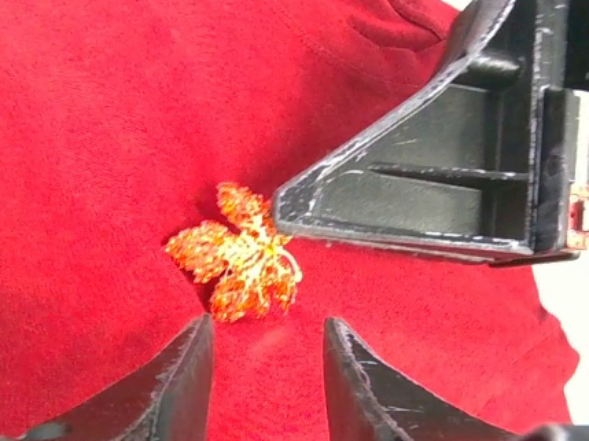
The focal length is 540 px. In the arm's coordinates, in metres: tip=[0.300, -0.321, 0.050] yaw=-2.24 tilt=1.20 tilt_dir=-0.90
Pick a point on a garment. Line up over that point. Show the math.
Garment: at (45, 100)
Going straight down, the gripper lands at: (207, 347)
Gap right in the picture ~ -0.059 m
Gap up in the picture ~ 0.075 m
Picture right, in the arm's axes = (cos(yaw), sin(yaw)) = (cos(-2.24), sin(-2.24)) = (-0.620, -0.784)
Picture up, in the arm's axes = (-sin(yaw), cos(yaw)) = (0.784, -0.620)
Move = gap right * picture right + gap up * picture up = -0.059 * (-0.620, -0.784) + 0.075 * (0.784, -0.620) = (0.095, 0.000) m
Goal = tip + move = (0.300, -0.321) + (0.095, 0.000) = (0.395, -0.321) m
Length of the move = sqrt(0.095**2 + 0.000**2) = 0.095 m
Lined up before the move (within 0.02 m)? 0.095 >= 0.02, so no
